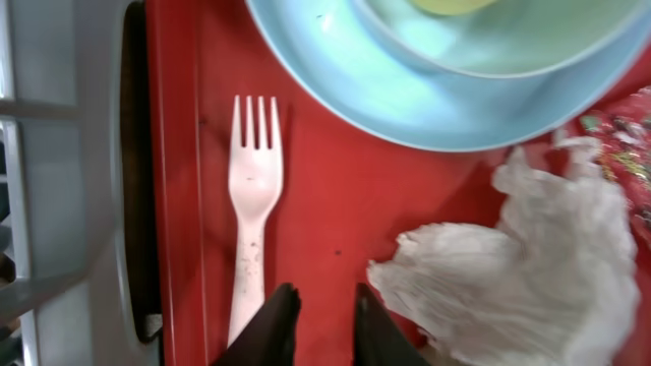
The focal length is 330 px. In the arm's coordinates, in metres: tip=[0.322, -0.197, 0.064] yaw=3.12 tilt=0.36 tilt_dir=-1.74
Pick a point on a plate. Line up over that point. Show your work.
Plate: at (430, 111)
Going straight down, the gripper lands at: (315, 237)
Error right in the picture ≈ 0.052 m
Error up in the picture ≈ 0.062 m
Picture right, in the arm's axes = (cos(yaw), sin(yaw)) = (cos(3.12), sin(3.12)) = (-1.000, 0.022)
Picture up, in the arm's axes = (-sin(yaw), cos(yaw)) = (-0.022, -1.000)
Move = error right × picture right + error up × picture up = 0.052 × (-1.000, 0.022) + 0.062 × (-0.022, -1.000) = (-0.053, -0.061) m
Target = tip + move = (0.322, -0.197) + (-0.053, -0.061) = (0.269, -0.258) m
Length of the move = √((-0.053)² + (-0.061)²) = 0.081 m
Lined up already (within 0.02 m)? 0.081 ≥ 0.02, so no
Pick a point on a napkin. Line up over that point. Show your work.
Napkin: at (516, 291)
Going straight down, the gripper lands at: (315, 237)
Error right in the picture ≈ 0.081 m
Error up in the picture ≈ -0.012 m
Picture right, in the arm's axes = (cos(yaw), sin(yaw)) = (cos(3.12), sin(3.12)) = (-1.000, 0.022)
Picture up, in the arm's axes = (-sin(yaw), cos(yaw)) = (-0.022, -1.000)
Move = error right × picture right + error up × picture up = 0.081 × (-1.000, 0.022) + (-0.012) × (-0.022, -1.000) = (-0.081, 0.014) m
Target = tip + move = (0.322, -0.197) + (-0.081, 0.014) = (0.241, -0.183) m
Length of the move = √((-0.081)² + 0.014²) = 0.082 m
Lined up already (within 0.02 m)? 0.082 ≥ 0.02, so no
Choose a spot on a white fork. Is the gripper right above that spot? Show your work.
White fork: at (256, 163)
Going straight down, the gripper lands at: (315, 237)
Error right in the picture ≈ -0.029 m
Error up in the picture ≈ 0.037 m
Picture right, in the arm's axes = (cos(yaw), sin(yaw)) = (cos(3.12), sin(3.12)) = (-1.000, 0.022)
Picture up, in the arm's axes = (-sin(yaw), cos(yaw)) = (-0.022, -1.000)
Move = error right × picture right + error up × picture up = -0.029 × (-1.000, 0.022) + 0.037 × (-0.022, -1.000) = (0.028, -0.038) m
Target = tip + move = (0.322, -0.197) + (0.028, -0.038) = (0.350, -0.235) m
Length of the move = √(0.028² + (-0.038)²) = 0.047 m
Lined up (within 0.02 m)? 0.047 ≥ 0.02, so no
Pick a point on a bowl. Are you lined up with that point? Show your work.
Bowl: at (521, 39)
Going straight down, the gripper lands at: (315, 237)
Error right in the picture ≈ 0.082 m
Error up in the picture ≈ 0.090 m
Picture right, in the arm's axes = (cos(yaw), sin(yaw)) = (cos(3.12), sin(3.12)) = (-1.000, 0.022)
Picture up, in the arm's axes = (-sin(yaw), cos(yaw)) = (-0.022, -1.000)
Move = error right × picture right + error up × picture up = 0.082 × (-1.000, 0.022) + 0.090 × (-0.022, -1.000) = (-0.084, -0.088) m
Target = tip + move = (0.322, -0.197) + (-0.084, -0.088) = (0.238, -0.285) m
Length of the move = √((-0.084)² + (-0.088)²) = 0.122 m
Lined up (within 0.02 m)? 0.122 ≥ 0.02, so no
